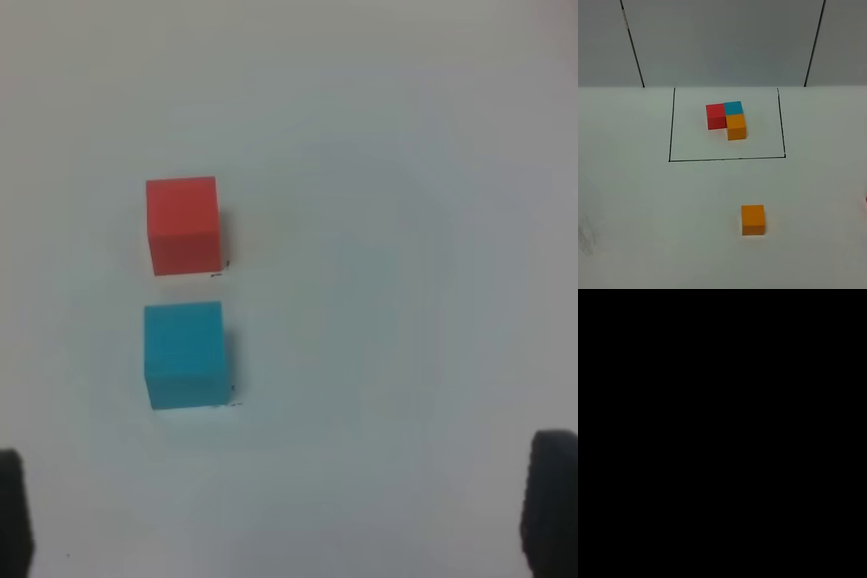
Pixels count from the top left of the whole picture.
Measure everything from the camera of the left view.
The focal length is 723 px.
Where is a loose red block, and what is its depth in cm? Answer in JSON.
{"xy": [184, 224], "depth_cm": 40.2}
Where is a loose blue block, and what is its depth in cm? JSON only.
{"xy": [184, 352], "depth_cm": 35.9}
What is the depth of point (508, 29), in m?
0.561
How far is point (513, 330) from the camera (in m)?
0.408
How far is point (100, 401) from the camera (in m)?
0.387
